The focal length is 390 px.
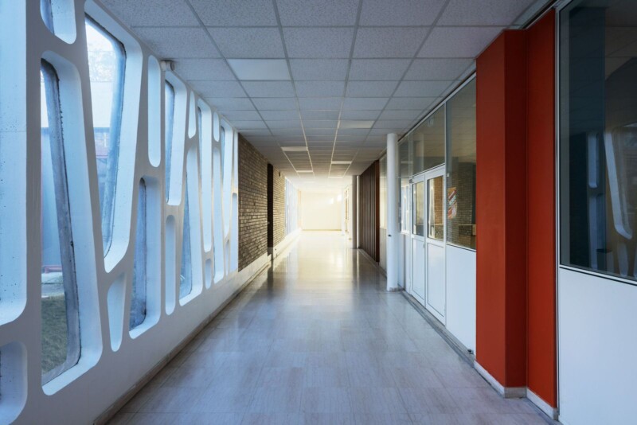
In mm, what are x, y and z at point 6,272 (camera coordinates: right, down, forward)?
(-1545, 298, 1954)

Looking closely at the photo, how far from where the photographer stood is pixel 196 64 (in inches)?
150

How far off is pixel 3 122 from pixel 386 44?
275 cm

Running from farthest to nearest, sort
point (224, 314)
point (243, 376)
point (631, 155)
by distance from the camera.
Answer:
point (224, 314) > point (243, 376) > point (631, 155)

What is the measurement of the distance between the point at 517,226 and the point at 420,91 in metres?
2.23

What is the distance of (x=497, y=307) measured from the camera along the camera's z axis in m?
3.16

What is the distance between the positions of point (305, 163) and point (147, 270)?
7911mm

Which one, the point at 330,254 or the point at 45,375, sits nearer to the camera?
the point at 45,375

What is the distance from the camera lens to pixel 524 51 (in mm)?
3084

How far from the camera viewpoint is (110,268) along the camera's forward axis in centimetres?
282

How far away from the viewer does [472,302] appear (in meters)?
3.88

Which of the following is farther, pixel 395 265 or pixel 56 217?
pixel 395 265

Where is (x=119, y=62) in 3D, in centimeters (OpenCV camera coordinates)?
(-163, -123, 323)

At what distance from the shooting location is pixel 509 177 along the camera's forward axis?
3049 mm

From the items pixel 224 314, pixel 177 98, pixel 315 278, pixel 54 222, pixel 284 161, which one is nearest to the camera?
pixel 54 222

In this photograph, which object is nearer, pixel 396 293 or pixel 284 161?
pixel 396 293

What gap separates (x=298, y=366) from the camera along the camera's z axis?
3.61 meters

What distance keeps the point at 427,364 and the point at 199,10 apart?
3531 millimetres

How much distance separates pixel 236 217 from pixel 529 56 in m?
5.04

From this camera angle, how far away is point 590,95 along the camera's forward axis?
7.79 feet

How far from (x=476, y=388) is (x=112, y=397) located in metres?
2.75

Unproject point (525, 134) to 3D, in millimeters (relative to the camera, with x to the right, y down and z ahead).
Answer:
(1603, -606, 3047)

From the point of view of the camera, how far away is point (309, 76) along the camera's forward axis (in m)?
4.11
